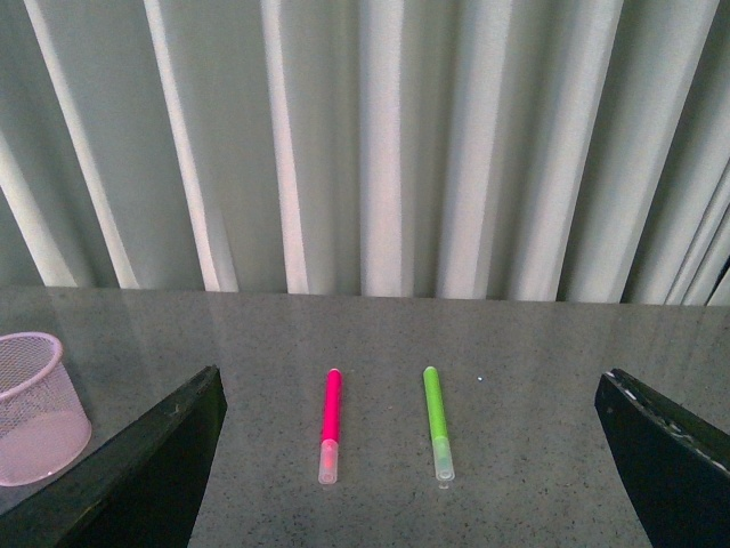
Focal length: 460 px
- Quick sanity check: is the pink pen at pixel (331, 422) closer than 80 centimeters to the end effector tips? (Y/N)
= Y.
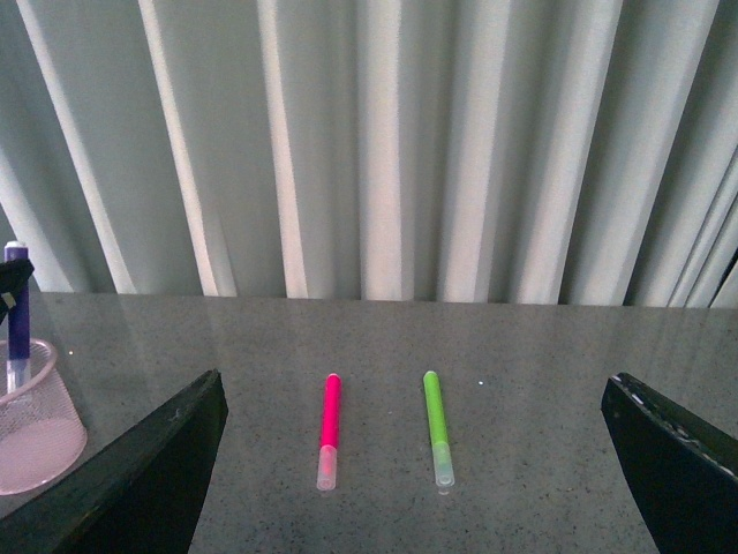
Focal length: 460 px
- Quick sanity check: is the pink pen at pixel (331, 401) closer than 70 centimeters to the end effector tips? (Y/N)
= Y.
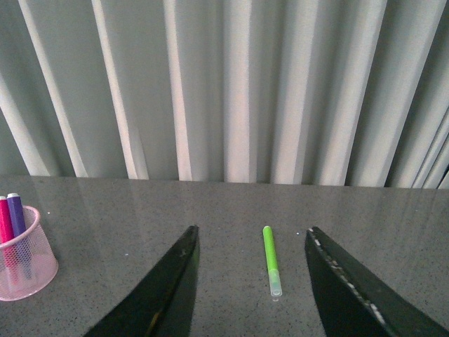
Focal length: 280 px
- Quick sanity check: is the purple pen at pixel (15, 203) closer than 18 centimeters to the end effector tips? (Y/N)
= N.
